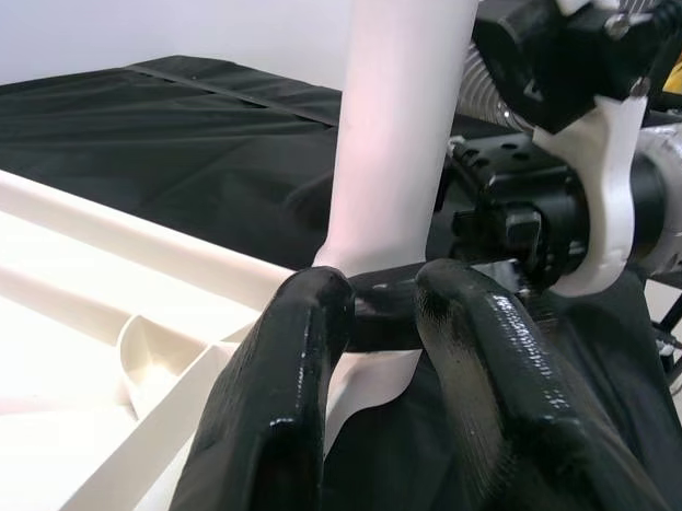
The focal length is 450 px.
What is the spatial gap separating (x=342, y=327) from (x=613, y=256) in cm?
12.0

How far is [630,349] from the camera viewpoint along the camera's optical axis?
229mm

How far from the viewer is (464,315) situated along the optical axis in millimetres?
71

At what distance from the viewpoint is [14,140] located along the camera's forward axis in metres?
0.344

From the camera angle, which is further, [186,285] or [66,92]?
[66,92]

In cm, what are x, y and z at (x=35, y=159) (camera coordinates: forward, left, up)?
(32.2, 22.8, 7.2)

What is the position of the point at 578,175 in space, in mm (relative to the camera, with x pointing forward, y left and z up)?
(155, -84, 28)

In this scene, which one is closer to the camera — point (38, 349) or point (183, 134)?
point (38, 349)

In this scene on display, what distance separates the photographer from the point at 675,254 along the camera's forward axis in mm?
168

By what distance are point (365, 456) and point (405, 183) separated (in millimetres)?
101

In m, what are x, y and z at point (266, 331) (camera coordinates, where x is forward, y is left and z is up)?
(0.068, 0.012, -0.012)

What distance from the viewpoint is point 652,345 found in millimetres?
236

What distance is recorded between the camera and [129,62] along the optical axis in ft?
1.782

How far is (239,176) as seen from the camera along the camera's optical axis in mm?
329

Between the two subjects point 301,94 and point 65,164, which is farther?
point 301,94

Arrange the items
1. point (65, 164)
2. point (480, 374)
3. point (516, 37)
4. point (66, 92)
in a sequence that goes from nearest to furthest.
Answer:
point (480, 374)
point (516, 37)
point (65, 164)
point (66, 92)

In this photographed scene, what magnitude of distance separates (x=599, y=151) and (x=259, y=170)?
25.0cm

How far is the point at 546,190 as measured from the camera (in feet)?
0.508

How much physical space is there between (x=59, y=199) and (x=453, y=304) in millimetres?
230

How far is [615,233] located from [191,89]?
48.2 cm

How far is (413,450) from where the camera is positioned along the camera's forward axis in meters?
0.167

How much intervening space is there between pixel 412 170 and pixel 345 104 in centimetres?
3.1

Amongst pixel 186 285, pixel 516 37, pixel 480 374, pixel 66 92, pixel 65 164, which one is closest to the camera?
pixel 480 374
